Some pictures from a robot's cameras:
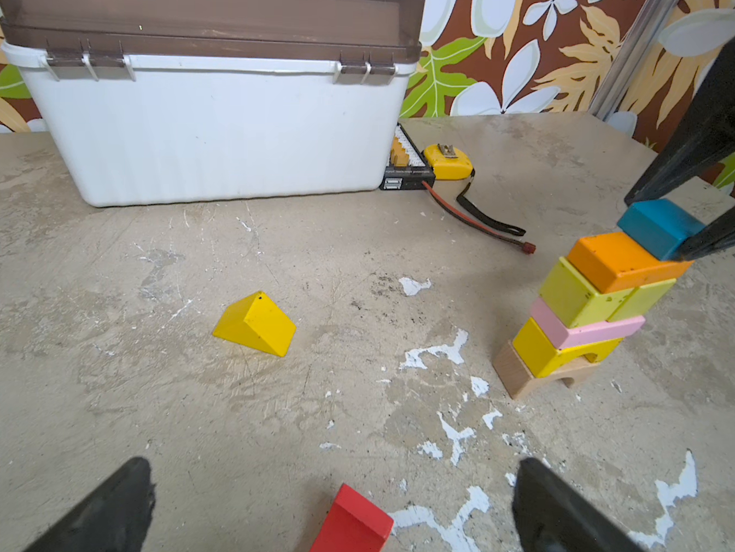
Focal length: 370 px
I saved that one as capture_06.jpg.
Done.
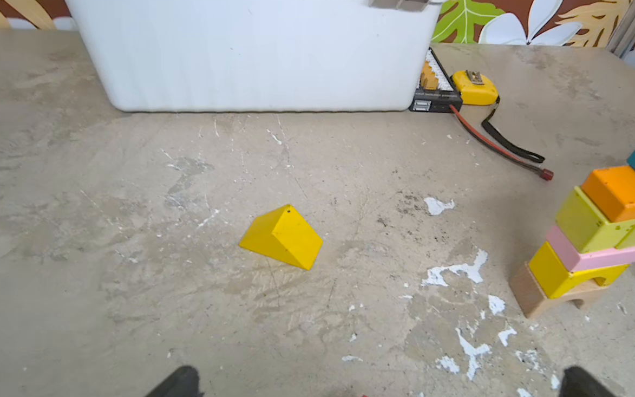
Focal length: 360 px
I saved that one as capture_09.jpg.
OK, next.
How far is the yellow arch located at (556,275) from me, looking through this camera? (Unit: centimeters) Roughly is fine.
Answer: 23
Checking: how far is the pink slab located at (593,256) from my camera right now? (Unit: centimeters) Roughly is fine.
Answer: 21
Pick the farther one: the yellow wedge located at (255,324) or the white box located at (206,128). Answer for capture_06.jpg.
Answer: white box
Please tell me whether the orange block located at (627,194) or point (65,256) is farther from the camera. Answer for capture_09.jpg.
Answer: point (65,256)
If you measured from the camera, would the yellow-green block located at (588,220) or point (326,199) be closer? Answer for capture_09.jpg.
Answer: yellow-green block located at (588,220)
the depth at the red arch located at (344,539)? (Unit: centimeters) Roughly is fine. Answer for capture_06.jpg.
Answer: 18
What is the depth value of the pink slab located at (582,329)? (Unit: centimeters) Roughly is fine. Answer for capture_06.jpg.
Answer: 23
